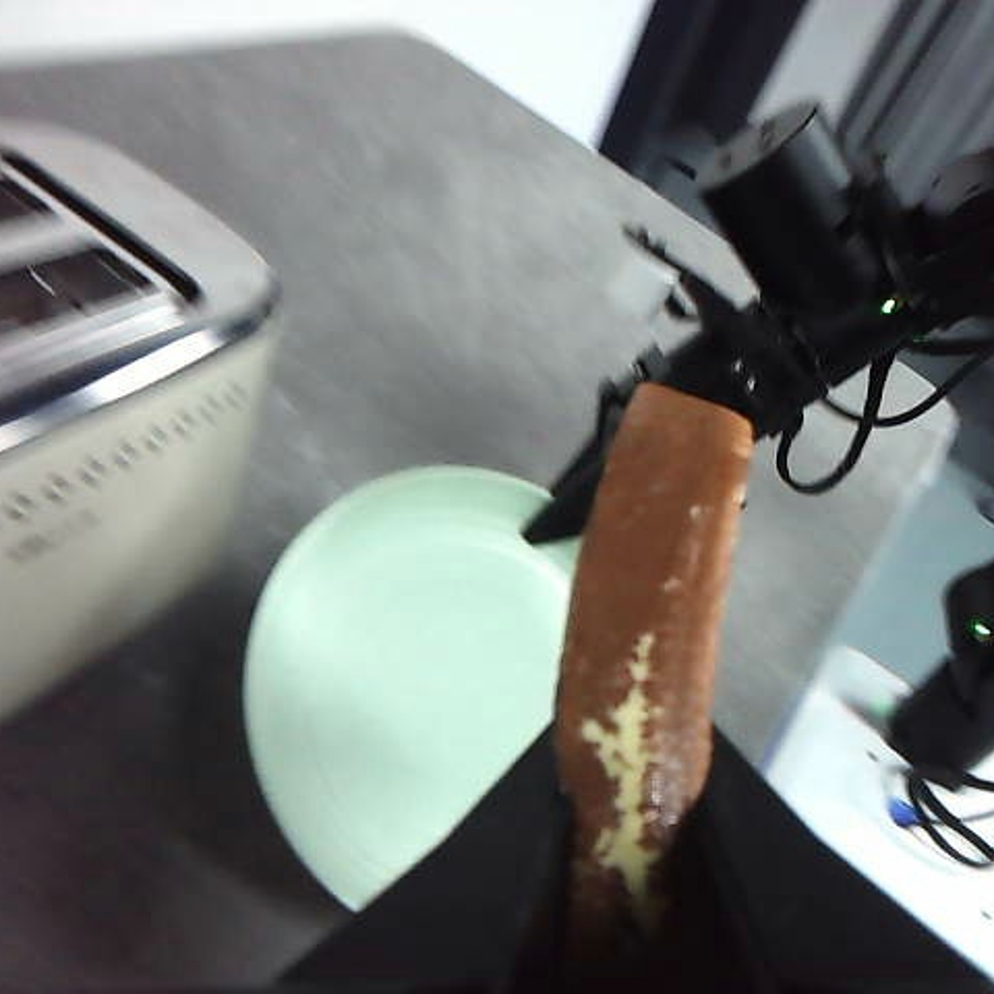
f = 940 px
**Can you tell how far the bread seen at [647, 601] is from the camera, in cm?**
approximately 8.4 cm

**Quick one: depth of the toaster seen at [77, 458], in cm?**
approximately 31.6 cm

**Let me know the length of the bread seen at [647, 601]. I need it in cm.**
approximately 5.3 cm

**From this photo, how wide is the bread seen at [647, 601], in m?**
approximately 0.014 m

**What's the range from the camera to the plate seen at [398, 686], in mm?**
approximately 414 mm

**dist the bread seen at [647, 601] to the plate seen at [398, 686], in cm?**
approximately 35.4 cm

